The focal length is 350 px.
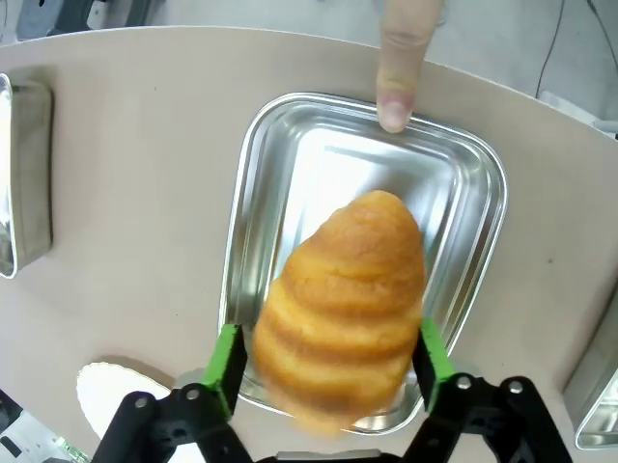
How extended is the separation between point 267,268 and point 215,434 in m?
0.155

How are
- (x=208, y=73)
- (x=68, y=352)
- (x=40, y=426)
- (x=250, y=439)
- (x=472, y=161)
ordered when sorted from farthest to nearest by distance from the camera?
(x=40, y=426) > (x=68, y=352) > (x=250, y=439) > (x=208, y=73) > (x=472, y=161)

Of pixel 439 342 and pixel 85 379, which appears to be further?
pixel 85 379

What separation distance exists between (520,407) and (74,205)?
33.3 cm

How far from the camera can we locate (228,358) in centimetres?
11.5

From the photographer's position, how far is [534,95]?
88.8 cm

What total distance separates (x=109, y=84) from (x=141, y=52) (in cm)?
3.8

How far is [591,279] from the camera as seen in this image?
19.1 cm

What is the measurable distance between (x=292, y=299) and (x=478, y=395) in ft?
0.219

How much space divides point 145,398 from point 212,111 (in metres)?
0.181

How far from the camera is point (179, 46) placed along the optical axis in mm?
204

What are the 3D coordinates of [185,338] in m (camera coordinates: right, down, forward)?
(-0.104, 0.083, 0.273)

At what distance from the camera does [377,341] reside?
0.107 metres

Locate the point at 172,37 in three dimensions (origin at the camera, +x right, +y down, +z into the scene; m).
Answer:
(-0.096, -0.141, 0.202)

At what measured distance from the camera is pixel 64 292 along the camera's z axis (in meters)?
0.295

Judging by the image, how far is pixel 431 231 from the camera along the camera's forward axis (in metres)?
0.206

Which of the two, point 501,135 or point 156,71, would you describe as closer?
point 501,135

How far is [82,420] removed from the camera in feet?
1.211

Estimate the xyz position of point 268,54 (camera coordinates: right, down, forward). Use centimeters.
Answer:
(-2.5, -11.5, 19.5)

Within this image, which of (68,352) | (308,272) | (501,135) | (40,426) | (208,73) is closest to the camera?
(308,272)

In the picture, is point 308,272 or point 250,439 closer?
point 308,272

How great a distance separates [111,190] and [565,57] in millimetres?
1295

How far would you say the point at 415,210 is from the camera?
20.5cm
